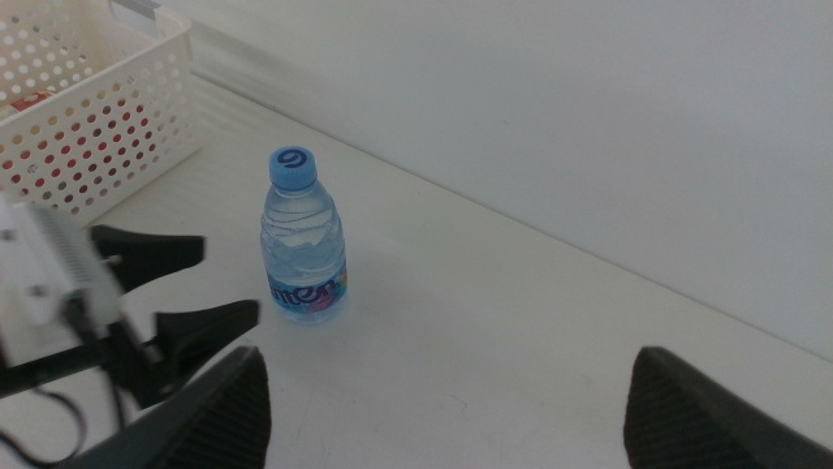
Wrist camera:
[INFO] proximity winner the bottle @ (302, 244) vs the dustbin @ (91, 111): The bottle
